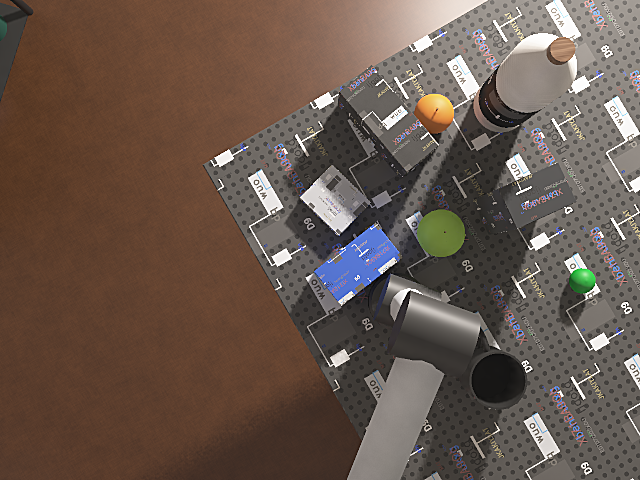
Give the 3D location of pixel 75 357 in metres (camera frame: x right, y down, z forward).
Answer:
(-0.673, 0.323, 2.065)

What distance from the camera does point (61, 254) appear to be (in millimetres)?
2075

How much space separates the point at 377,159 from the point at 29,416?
1.377 meters

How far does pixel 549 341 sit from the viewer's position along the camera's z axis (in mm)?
1195

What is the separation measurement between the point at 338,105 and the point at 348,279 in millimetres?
288

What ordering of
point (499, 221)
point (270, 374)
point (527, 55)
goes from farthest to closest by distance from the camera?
point (270, 374) → point (499, 221) → point (527, 55)

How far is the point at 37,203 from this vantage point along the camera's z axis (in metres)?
2.080

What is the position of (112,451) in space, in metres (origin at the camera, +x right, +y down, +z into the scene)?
(-0.568, 0.579, 2.055)

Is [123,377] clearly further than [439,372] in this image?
Yes

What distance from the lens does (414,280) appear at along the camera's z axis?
116.5 centimetres

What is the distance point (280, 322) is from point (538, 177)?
1.158 m

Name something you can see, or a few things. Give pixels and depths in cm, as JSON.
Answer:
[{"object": "mug", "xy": [494, 376], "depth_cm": 118.9}]

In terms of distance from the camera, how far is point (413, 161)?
3.667 feet

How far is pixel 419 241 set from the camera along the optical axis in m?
1.162

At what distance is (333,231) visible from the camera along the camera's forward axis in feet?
3.933

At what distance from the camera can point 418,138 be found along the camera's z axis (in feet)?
3.671

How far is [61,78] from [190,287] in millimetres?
686

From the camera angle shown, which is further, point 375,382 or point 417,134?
point 375,382
